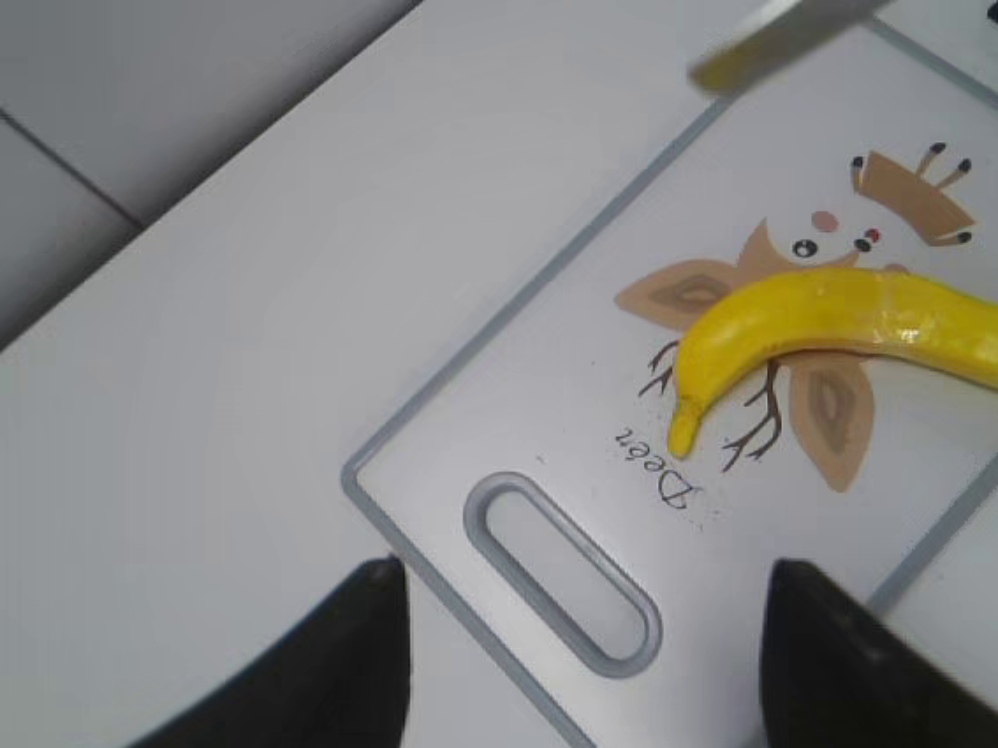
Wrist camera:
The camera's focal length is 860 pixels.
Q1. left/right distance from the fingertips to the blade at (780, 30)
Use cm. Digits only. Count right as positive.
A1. 10.7

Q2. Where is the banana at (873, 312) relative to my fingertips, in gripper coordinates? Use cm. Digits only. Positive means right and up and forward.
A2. [12.8, -2.4, 26.2]

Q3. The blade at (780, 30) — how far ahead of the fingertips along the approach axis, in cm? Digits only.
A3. 39.4

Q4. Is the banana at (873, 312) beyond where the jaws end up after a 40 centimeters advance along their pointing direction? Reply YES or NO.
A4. NO.

